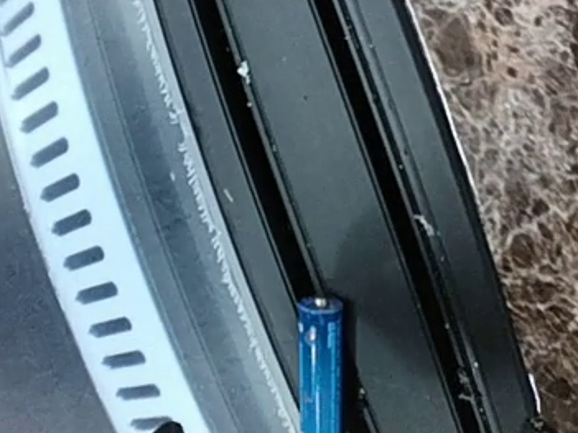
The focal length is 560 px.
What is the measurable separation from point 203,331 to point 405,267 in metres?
0.056

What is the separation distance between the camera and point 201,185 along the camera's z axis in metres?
0.139

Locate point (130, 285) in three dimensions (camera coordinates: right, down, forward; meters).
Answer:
(-0.044, 0.020, 0.153)

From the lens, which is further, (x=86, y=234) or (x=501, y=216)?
(x=86, y=234)

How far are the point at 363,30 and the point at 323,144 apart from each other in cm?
2.7

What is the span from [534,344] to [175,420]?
10.2 centimetres

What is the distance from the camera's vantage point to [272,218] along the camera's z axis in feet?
0.446

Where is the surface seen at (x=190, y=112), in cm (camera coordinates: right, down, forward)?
(-2.5, -2.6, 13.8)

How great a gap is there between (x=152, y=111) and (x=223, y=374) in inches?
2.79

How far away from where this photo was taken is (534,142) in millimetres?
110

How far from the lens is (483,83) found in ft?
0.367

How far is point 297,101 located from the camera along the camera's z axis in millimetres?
128

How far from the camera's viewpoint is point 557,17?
0.103 meters

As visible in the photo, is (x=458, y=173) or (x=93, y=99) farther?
(x=93, y=99)

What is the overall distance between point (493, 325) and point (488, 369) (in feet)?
0.038

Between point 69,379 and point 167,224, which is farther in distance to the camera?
point 69,379

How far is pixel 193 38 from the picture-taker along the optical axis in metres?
0.134

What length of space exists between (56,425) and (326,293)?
119 mm

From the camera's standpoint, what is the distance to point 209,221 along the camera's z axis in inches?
5.48

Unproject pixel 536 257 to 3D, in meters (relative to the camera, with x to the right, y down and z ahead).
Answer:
(0.054, 0.010, 0.115)

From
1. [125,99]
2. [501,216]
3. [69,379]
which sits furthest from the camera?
[69,379]

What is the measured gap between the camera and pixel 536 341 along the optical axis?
0.388 feet

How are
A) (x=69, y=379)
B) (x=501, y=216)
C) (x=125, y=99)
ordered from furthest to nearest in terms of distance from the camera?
(x=69, y=379) → (x=125, y=99) → (x=501, y=216)
